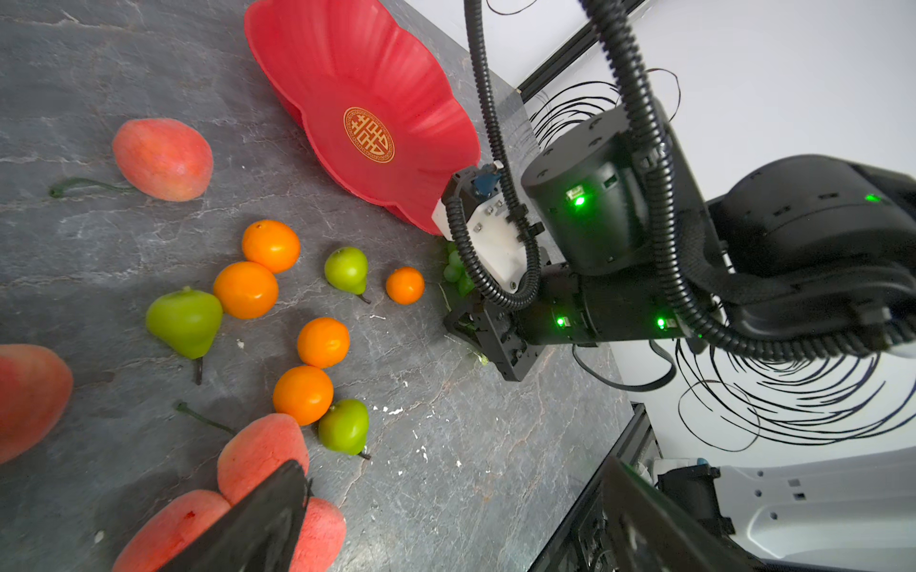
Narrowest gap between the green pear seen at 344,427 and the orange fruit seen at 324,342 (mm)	22
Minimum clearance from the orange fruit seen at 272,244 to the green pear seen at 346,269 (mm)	24
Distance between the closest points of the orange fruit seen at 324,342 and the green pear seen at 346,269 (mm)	31
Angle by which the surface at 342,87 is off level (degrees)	3
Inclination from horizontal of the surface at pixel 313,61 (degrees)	37
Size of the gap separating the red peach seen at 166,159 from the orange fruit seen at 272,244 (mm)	28
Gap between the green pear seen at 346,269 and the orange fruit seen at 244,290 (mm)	42
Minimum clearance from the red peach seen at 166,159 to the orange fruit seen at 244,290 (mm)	40
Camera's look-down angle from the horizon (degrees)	38
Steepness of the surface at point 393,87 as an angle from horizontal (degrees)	43
